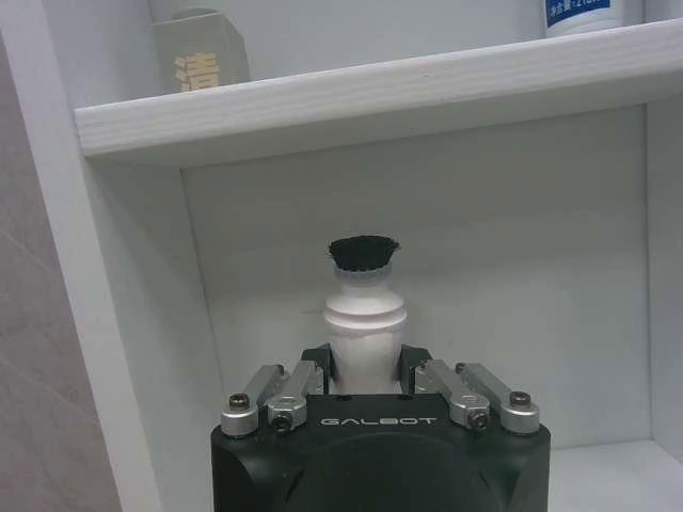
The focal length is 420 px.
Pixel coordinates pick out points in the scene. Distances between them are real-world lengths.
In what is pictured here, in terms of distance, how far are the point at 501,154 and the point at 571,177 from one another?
0.041m

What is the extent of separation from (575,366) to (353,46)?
8.53 inches

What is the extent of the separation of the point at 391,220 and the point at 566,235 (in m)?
0.097

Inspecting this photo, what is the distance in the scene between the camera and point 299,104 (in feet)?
0.470

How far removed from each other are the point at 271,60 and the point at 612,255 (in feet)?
0.695

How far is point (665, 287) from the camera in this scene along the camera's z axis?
0.222 meters

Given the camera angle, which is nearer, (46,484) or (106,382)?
(106,382)

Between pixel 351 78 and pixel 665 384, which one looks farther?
pixel 665 384

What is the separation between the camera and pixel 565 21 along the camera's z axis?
7.32 inches

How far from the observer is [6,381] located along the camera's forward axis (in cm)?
26.2

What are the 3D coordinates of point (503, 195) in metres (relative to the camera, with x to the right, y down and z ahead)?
(0.086, -0.036, 0.227)

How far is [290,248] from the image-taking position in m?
0.233

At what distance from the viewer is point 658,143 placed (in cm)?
21.1

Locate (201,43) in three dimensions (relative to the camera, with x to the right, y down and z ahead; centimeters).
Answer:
(-5.7, -8.7, 16.7)

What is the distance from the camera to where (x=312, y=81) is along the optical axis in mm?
144

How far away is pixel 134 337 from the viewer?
0.163 m

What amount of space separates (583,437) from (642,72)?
0.674ft

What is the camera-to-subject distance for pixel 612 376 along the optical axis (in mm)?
243

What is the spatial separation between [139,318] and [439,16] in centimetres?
20.1

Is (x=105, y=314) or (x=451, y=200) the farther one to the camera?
(x=451, y=200)

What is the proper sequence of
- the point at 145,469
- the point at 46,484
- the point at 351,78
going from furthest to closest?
the point at 46,484 → the point at 145,469 → the point at 351,78

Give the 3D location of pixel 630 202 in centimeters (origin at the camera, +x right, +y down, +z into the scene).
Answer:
(15.6, -3.2, 22.7)

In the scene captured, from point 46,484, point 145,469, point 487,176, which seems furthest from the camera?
point 46,484
